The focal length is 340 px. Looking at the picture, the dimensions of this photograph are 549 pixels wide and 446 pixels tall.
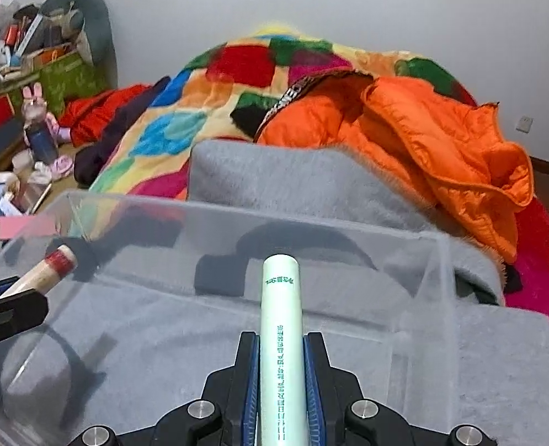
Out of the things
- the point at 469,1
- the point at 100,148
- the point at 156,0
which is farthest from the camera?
the point at 156,0

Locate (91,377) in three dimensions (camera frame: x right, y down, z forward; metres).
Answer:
(-0.117, 0.094, 0.176)

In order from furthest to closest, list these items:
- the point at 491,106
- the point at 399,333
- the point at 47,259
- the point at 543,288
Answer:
the point at 491,106
the point at 543,288
the point at 399,333
the point at 47,259

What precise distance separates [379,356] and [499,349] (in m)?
0.086

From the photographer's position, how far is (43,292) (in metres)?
0.143

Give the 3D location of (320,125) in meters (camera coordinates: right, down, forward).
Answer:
(0.058, -0.125, 0.421)

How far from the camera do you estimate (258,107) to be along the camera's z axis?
616 millimetres

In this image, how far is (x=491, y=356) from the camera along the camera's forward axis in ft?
0.566

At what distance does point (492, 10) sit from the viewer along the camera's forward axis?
108.4 centimetres

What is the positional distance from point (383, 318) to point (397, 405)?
58mm

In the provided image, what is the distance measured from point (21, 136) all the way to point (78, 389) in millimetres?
1232

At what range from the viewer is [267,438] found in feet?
0.276

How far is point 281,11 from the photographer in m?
1.357

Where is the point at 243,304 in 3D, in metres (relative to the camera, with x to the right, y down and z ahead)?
(-0.021, 0.054, 0.223)

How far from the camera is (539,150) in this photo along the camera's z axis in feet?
4.790

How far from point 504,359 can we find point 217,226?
0.201 metres

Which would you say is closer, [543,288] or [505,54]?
[543,288]

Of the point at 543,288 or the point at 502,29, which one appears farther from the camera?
the point at 502,29

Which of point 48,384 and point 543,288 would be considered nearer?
point 48,384

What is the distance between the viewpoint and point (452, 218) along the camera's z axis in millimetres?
336

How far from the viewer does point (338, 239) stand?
17.4 cm

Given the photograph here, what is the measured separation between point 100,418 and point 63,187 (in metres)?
0.863

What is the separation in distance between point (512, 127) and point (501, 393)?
71.77 inches
